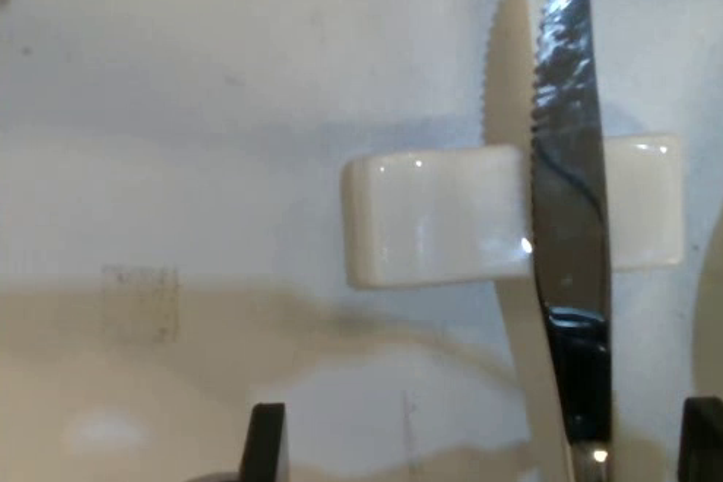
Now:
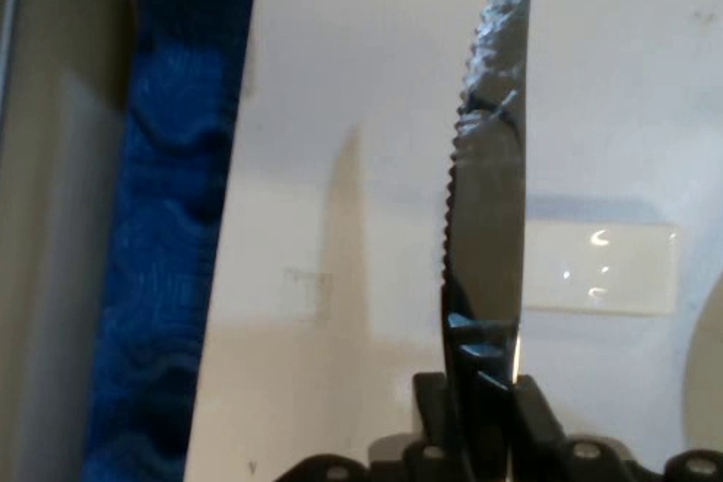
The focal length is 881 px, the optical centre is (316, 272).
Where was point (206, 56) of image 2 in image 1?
out of view
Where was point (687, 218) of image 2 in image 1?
[671, 124]
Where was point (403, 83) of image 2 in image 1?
out of view
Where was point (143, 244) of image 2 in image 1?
out of view
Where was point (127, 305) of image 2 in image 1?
out of view
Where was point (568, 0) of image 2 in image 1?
out of view
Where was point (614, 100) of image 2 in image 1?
out of view
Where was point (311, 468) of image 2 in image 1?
on the gripper
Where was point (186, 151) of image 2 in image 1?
out of view
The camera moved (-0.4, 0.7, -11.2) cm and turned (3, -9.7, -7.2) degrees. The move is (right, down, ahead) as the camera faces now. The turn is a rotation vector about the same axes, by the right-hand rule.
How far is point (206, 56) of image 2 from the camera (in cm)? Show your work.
Match in image 1: out of view, so can't triangulate
Depth ~ 58.1 cm
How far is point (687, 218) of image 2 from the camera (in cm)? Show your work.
Match in image 1: (671, 124)
Lens distortion: small
With the camera's turn undone = (671, 124) rotated by (-3, 9.7, 7.2) degrees = (870, 219)
Shift in x = 870 - 687 = 183 px
Pixels from centre = 870 - 316 = 554 px
Depth = (focal length * move right - pixels from centre * move ahead) / shift = (881 * (-0.4) - 554 * (-11.2)) / 183 = (-352.4 - (-6204.8)) / 183 = 5852.4 / 183 = 32.0 cm
